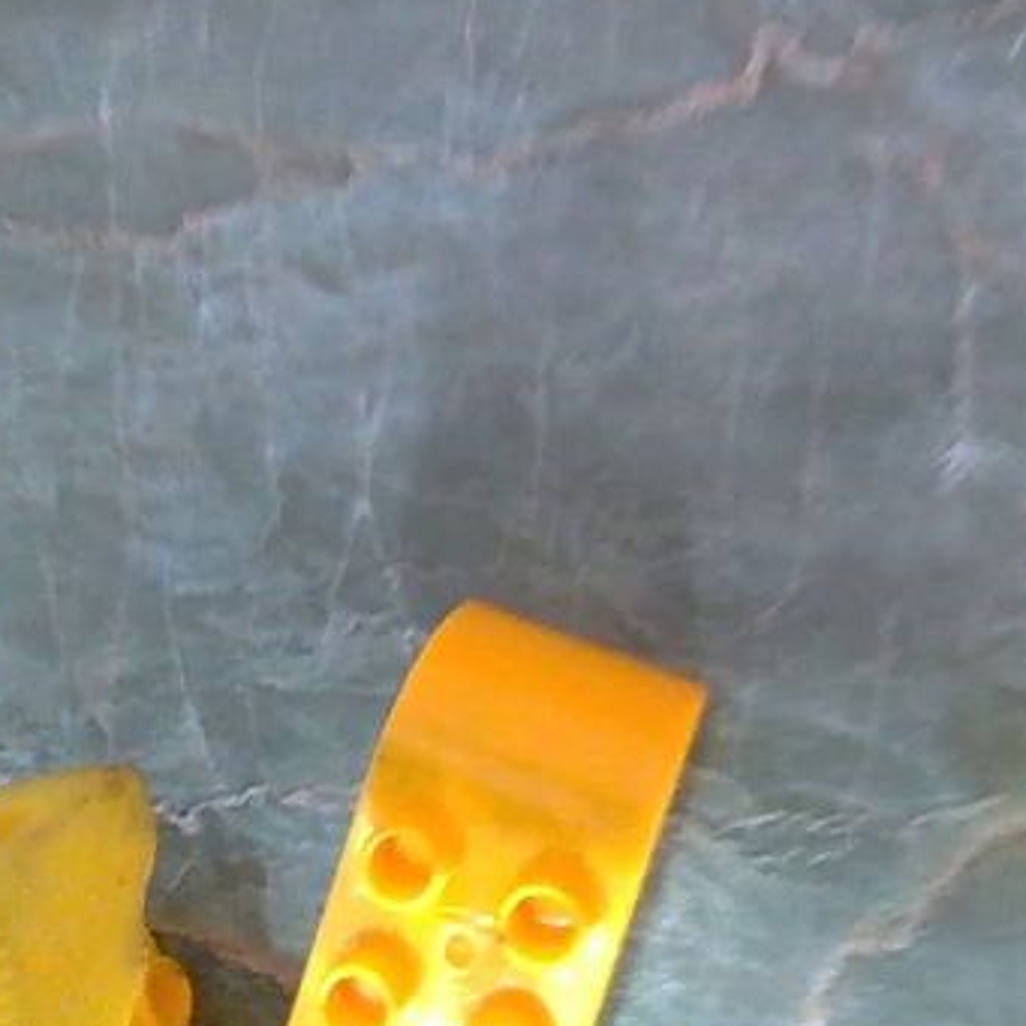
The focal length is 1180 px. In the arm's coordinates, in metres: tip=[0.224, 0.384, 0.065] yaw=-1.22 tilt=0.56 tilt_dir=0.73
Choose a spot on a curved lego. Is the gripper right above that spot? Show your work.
Curved lego: pixel (491, 895)
Spot straight below the gripper: (682, 721)
Gap right in the picture ≈ -0.019 m
Gap up in the picture ≈ -0.017 m
Picture right, in the arm's axes = (cos(yaw), sin(yaw)) = (cos(-1.22), sin(-1.22)) = (0.344, -0.939)
Picture up, in the arm's axes = (-sin(yaw), cos(yaw)) = (0.939, 0.344)
Move = gap right × picture right + gap up × picture up = -0.019 × (0.344, -0.939) + (-0.017) × (0.939, 0.344) = (-0.022, 0.012) m
Target = tip + move = (0.224, 0.384) + (-0.022, 0.012) = (0.202, 0.396) m
Distance to move = √((-0.022)² + 0.012²) = 0.025 m
Lined up (within 0.02 m)? 0.025 ≥ 0.02, so no
